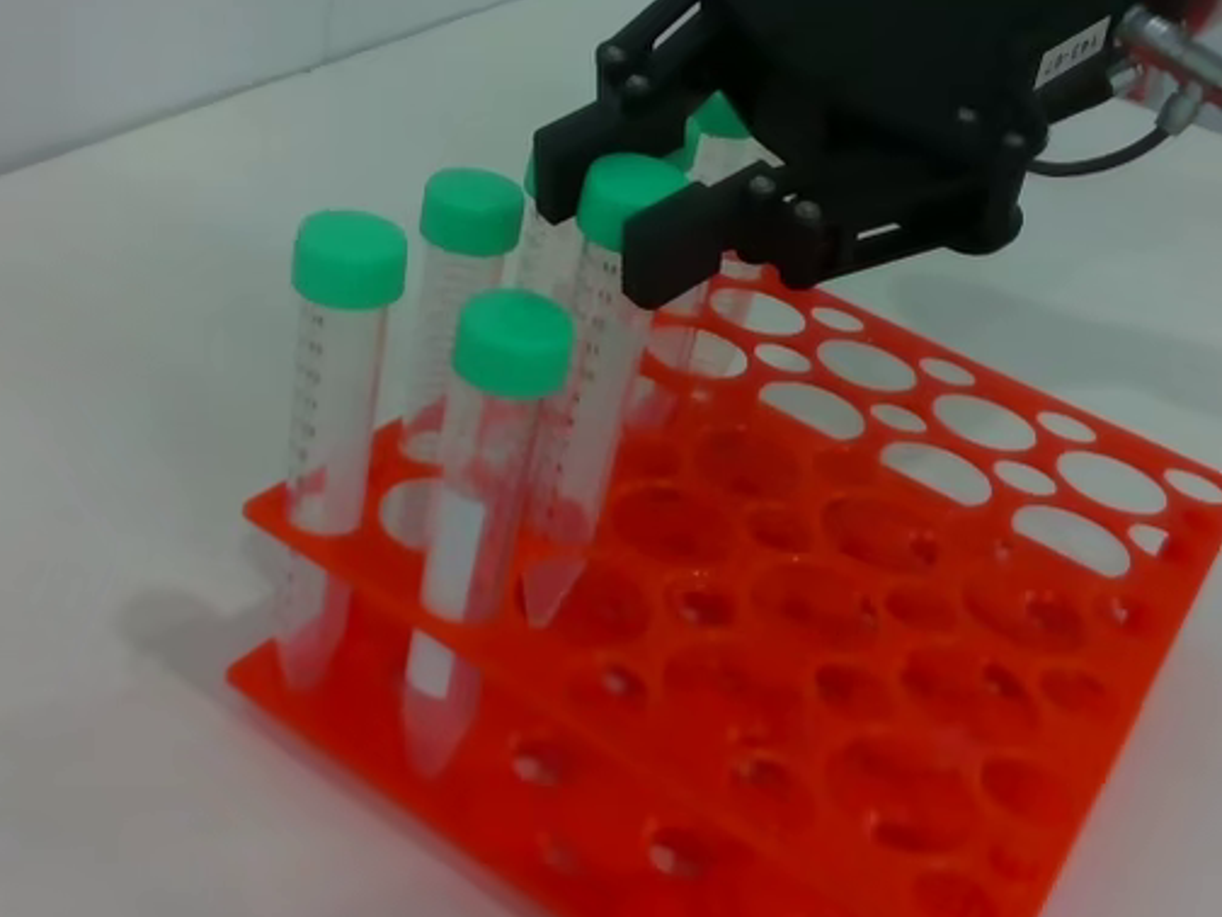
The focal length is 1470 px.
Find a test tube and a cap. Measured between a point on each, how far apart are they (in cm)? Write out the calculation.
Test tube: pixel (512, 345), depth ≈ 25.0 cm
Cap: pixel (352, 253), depth ≈ 26.3 cm
Offset across the image ≈ 3.4 cm
Depth offset = 26.3 - 25.0 = 1.3 cm
Distance = √(offset across the image² + depth offset²) = √(3.4² + 1.3²) = 3.6 cm
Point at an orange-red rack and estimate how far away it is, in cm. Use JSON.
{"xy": [825, 702], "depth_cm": 29.0}
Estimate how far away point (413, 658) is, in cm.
29.0
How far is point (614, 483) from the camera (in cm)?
34.1
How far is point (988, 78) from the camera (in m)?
0.284
